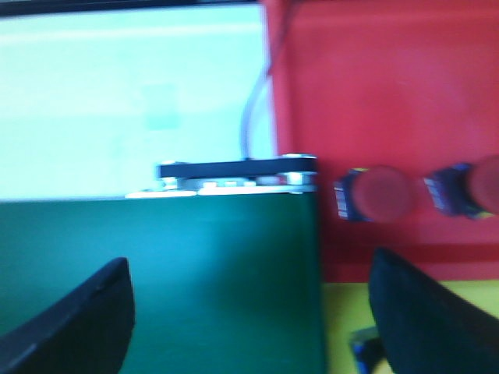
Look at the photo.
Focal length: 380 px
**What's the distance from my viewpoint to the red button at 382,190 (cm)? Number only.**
24.8

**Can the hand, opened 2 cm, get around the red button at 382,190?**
no

